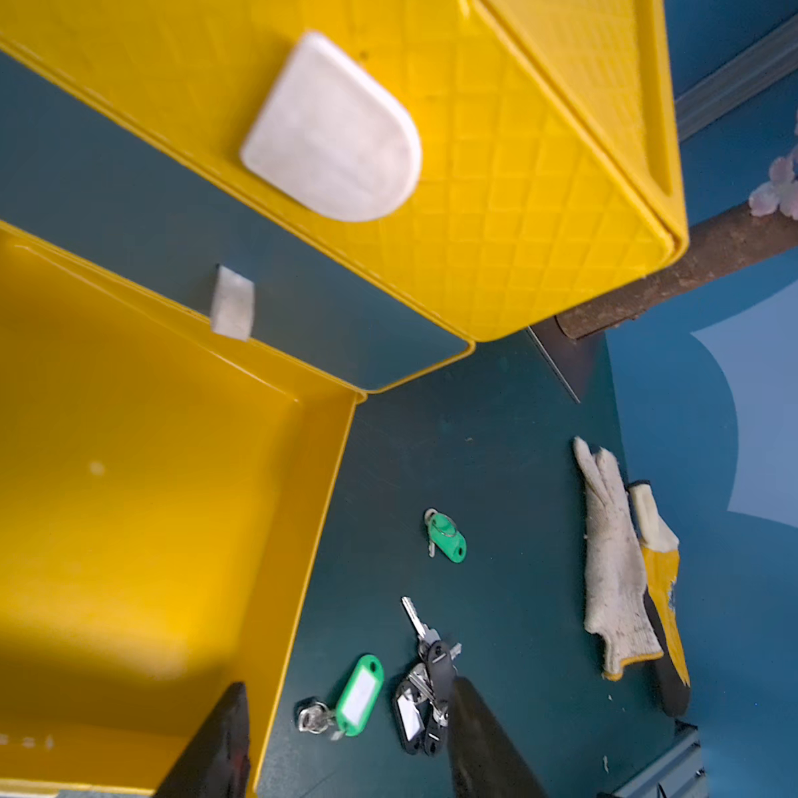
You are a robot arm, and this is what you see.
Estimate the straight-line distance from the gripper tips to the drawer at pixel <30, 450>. 19.1 cm
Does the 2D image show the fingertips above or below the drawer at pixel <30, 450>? below
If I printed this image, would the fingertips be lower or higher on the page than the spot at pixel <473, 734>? higher
